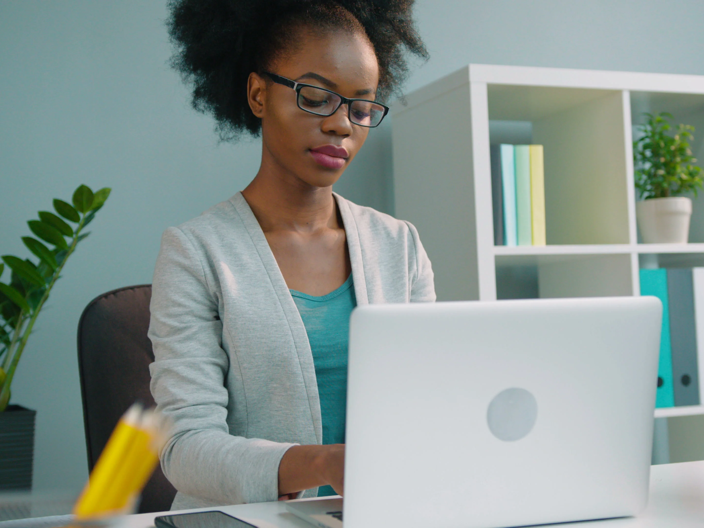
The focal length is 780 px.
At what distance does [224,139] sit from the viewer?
4.94ft

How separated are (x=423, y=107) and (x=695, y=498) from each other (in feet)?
4.29

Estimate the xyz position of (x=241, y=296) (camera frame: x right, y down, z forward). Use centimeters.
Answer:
(-17, 5, 117)

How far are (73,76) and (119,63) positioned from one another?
0.11 meters

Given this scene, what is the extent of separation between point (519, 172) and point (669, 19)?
0.98 metres

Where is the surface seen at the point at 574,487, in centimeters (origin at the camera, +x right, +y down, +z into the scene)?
(21, 21, 73)

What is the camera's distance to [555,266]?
6.95ft

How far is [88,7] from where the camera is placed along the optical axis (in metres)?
1.86

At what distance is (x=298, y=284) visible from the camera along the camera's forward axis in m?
1.27

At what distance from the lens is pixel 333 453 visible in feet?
2.67

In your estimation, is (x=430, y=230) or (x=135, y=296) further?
(x=430, y=230)

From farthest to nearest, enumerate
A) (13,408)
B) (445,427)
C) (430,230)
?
(430,230), (13,408), (445,427)

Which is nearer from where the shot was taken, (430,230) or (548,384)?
(548,384)

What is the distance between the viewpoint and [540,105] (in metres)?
2.02

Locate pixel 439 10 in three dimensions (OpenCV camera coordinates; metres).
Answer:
(0.25, -0.71, 2.20)

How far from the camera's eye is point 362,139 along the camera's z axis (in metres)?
1.25

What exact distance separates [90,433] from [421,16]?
4.83 feet

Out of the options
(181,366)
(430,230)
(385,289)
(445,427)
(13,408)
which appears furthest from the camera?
(430,230)

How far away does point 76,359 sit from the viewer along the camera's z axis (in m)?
1.80

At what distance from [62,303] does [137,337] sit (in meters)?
0.55

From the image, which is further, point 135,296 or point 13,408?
point 13,408

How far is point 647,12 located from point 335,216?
5.01 feet

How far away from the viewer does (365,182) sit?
2.14m
